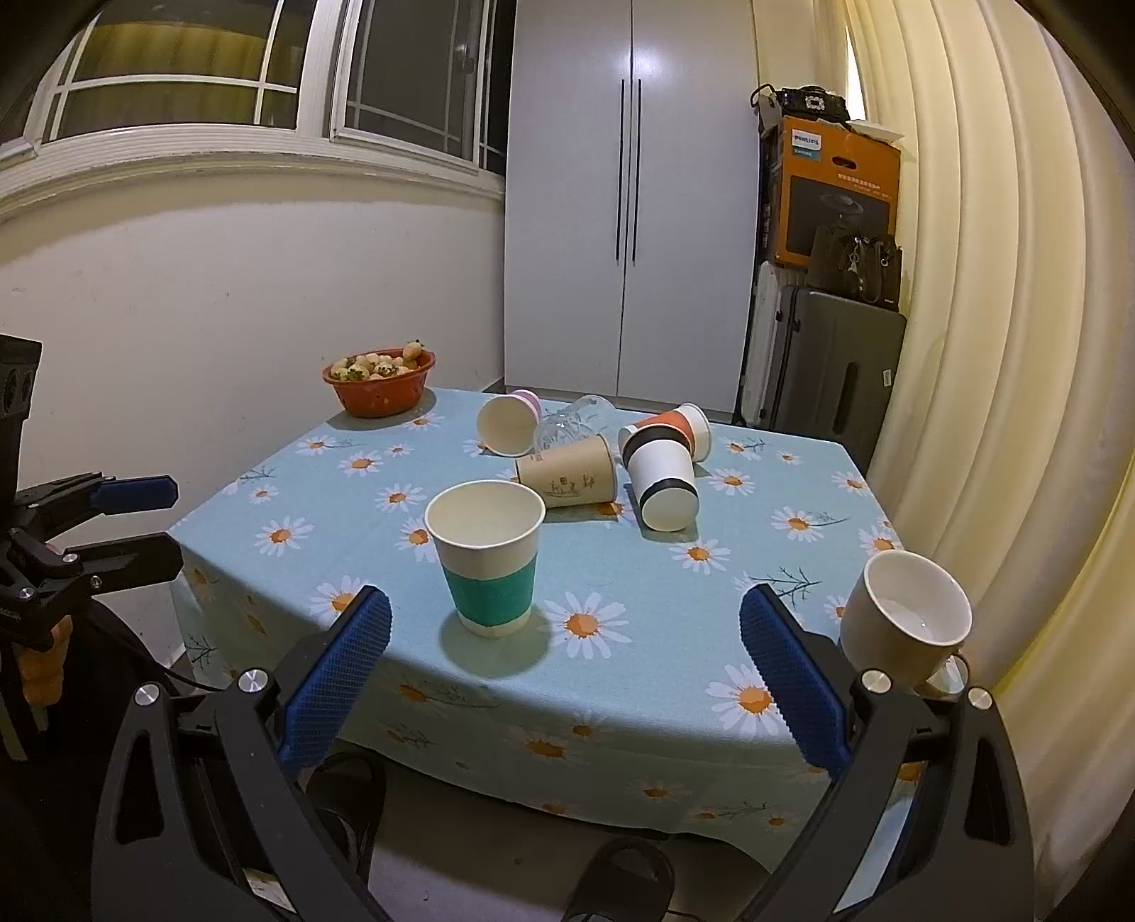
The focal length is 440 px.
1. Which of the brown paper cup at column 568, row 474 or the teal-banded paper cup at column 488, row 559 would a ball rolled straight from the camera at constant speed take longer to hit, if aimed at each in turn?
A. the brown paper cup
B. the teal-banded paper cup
A
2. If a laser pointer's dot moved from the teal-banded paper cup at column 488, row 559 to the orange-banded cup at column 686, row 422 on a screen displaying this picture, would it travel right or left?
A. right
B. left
A
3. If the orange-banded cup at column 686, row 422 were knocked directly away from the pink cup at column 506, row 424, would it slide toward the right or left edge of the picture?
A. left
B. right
B
